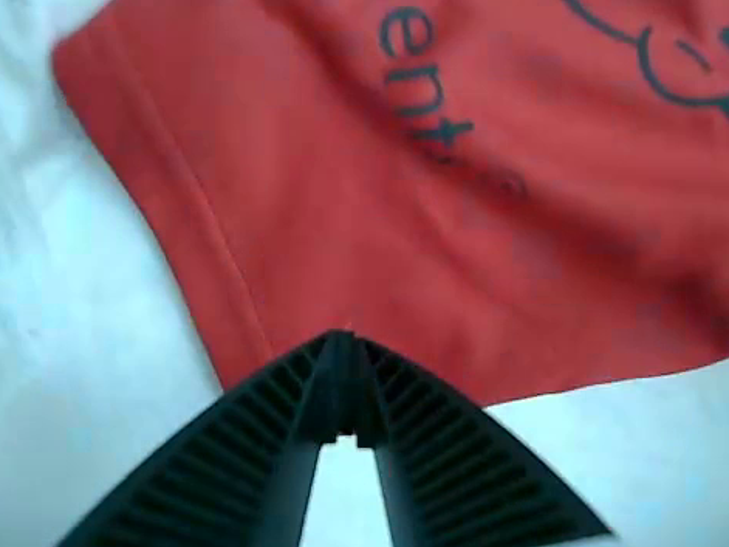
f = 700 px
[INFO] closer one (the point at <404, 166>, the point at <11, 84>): the point at <11, 84>
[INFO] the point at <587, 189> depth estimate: 18.7 centimeters
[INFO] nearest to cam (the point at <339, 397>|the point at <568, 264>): the point at <339, 397>
